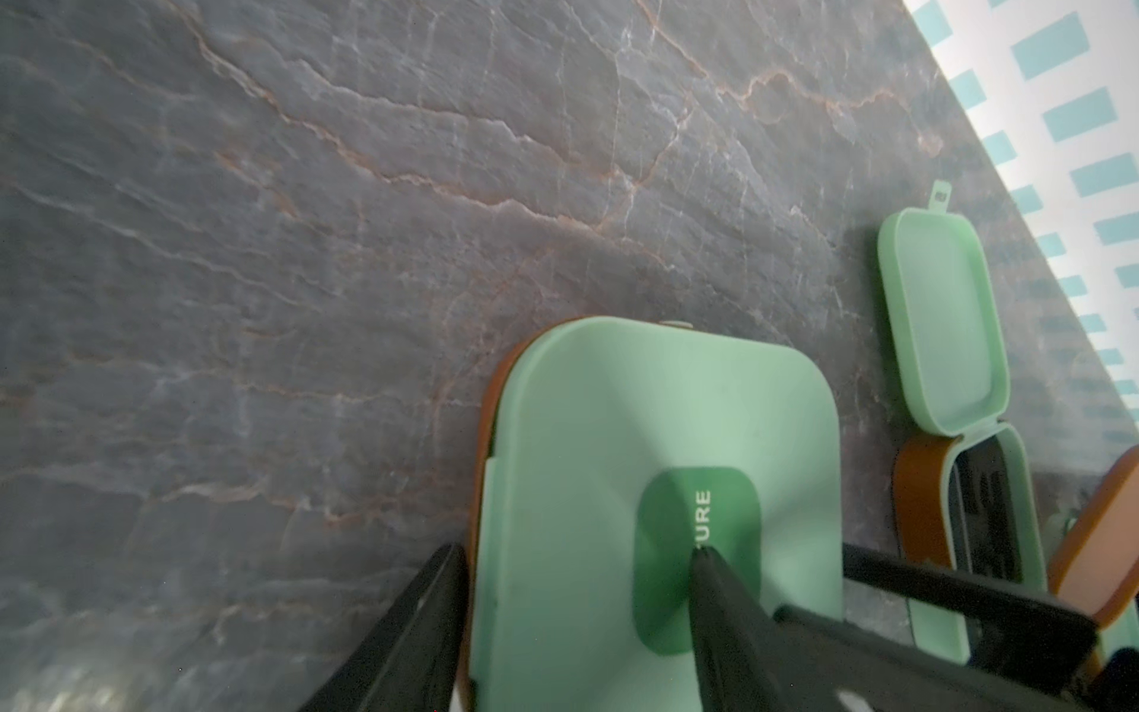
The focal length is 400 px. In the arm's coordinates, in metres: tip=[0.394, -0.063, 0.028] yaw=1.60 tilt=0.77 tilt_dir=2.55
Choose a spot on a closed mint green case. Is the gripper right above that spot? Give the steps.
Closed mint green case: pixel (616, 419)
Going straight down, the gripper lands at: (573, 571)
Gap right in the picture: about 0.005 m
Gap up in the picture: about 0.034 m
Picture right, in the arm's axes = (cos(yaw), sin(yaw)) = (cos(1.60), sin(1.60)) = (-0.029, 1.000)
Picture up, in the arm's axes = (-sin(yaw), cos(yaw)) = (-1.000, -0.029)
Move = gap right * picture right + gap up * picture up = 0.005 * (-0.029, 1.000) + 0.034 * (-1.000, -0.029) = (-0.034, 0.004) m
New position = tip + move = (0.394, -0.063) + (-0.034, 0.004) = (0.360, -0.059) m
Distance to move = sqrt((-0.034)^2 + 0.004^2) = 0.034 m
Lined up (within 0.02 m)? 0.034 >= 0.02, so no
